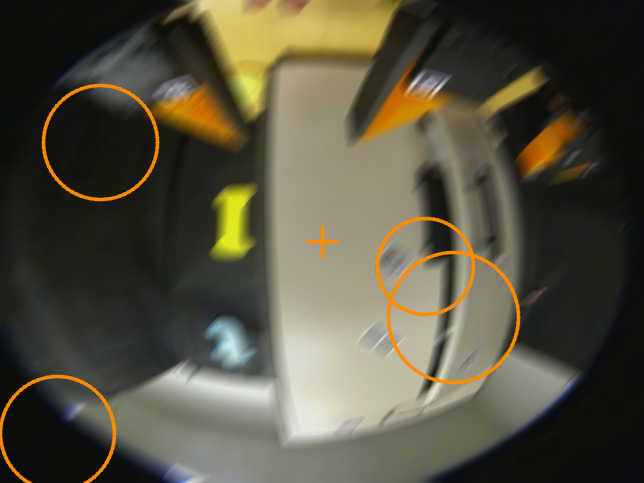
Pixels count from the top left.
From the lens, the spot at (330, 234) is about 295 mm away.
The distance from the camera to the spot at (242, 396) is 967 mm.
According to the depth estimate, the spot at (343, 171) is 299 mm from the camera.
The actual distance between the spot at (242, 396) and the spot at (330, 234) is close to 1392 mm.
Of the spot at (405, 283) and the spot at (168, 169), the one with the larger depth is the spot at (168, 169).
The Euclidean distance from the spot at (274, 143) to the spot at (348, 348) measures 372 mm.
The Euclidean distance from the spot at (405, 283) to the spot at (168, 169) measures 1077 mm.
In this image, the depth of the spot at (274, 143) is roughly 296 mm.
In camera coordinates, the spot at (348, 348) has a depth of 294 mm.
